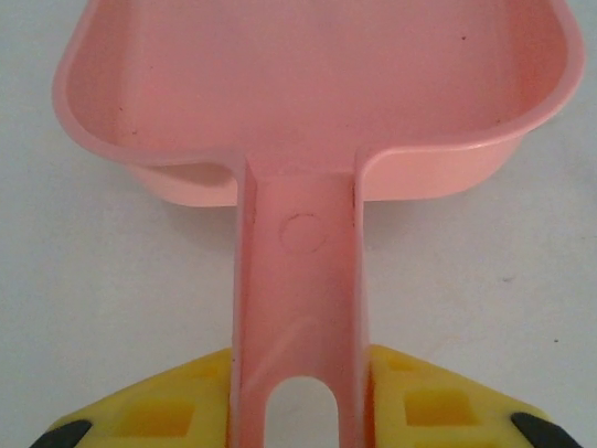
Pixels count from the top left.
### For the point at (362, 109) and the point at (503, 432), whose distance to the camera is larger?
The point at (362, 109).

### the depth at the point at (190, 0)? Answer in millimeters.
160 mm.

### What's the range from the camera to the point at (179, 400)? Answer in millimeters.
74 mm.

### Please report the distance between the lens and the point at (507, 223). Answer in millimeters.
173 mm.

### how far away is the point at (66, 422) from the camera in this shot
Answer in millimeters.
70 mm.

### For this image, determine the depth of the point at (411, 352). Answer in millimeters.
160 mm.

